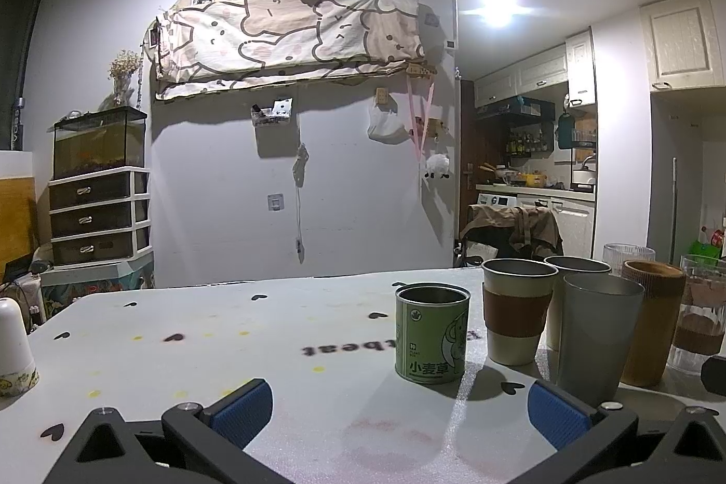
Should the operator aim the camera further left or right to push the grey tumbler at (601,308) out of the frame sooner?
left
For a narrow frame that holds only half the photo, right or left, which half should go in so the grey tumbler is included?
right
